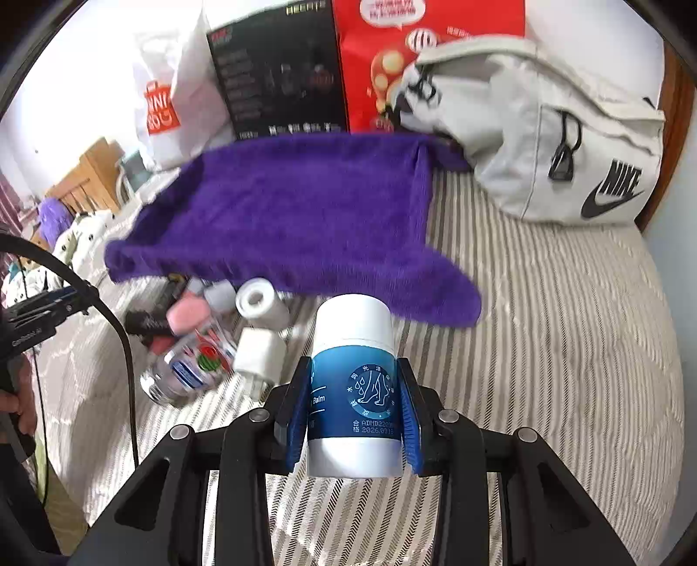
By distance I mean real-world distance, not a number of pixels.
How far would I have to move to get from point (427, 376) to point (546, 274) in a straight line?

About 145 mm apart.

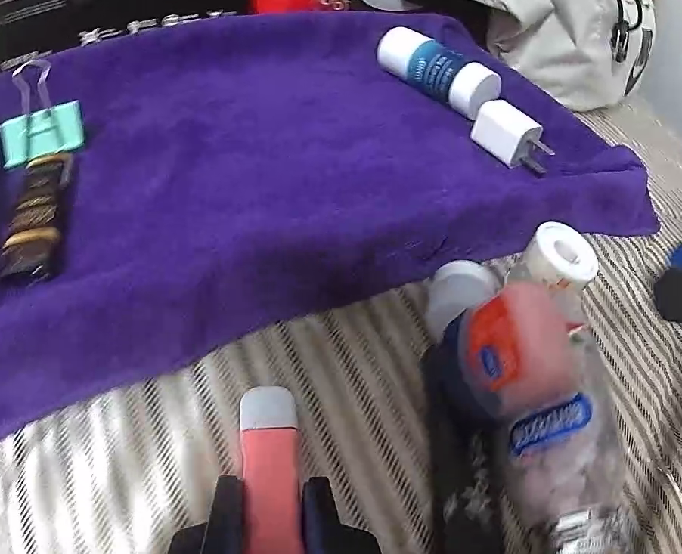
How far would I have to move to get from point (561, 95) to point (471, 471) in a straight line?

About 338 mm apart.

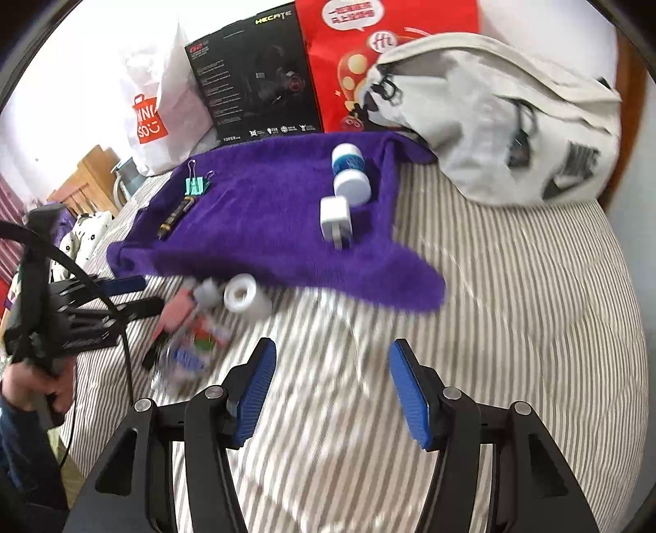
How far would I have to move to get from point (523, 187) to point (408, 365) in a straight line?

About 223 mm apart.

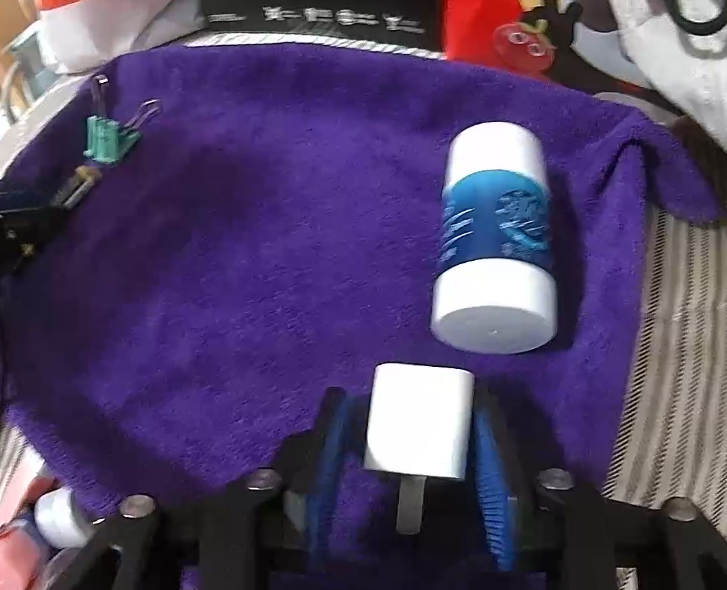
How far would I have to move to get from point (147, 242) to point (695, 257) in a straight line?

About 249 mm apart.

